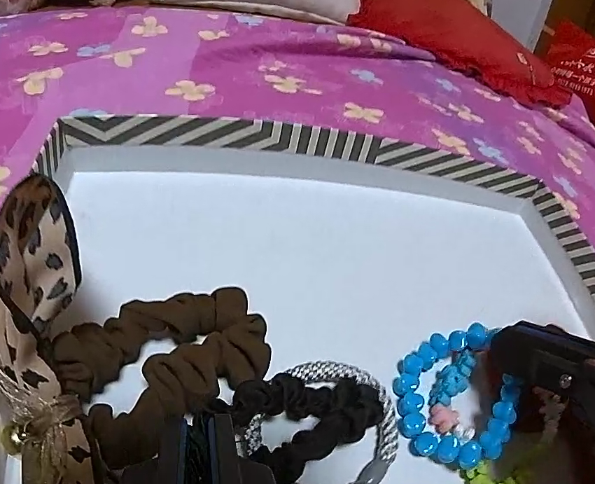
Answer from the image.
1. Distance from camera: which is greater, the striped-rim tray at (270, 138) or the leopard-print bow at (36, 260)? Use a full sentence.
Between the leopard-print bow at (36, 260) and the striped-rim tray at (270, 138), the one that lies farther from the camera is the striped-rim tray.
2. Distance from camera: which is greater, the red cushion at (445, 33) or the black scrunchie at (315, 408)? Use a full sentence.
Between the black scrunchie at (315, 408) and the red cushion at (445, 33), the one that lies farther from the camera is the red cushion.
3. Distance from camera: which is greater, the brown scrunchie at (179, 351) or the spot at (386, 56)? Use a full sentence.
Between the spot at (386, 56) and the brown scrunchie at (179, 351), the one that lies farther from the camera is the spot at (386, 56).
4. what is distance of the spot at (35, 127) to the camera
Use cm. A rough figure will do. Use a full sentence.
The depth of the spot at (35, 127) is 25 centimeters.
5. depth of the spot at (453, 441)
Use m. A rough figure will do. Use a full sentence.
From the viewpoint of this photo, the spot at (453, 441) is 0.15 meters away.
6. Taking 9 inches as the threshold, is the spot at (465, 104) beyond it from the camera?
Yes.
